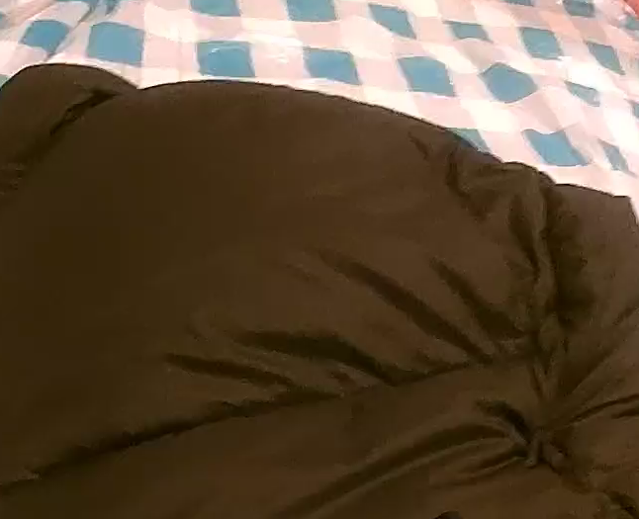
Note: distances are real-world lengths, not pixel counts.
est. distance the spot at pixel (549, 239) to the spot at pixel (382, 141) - 7.5 centimetres
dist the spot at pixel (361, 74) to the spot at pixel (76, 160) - 47.8 centimetres
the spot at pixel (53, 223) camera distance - 21.4 centimetres
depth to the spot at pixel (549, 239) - 22.8 centimetres
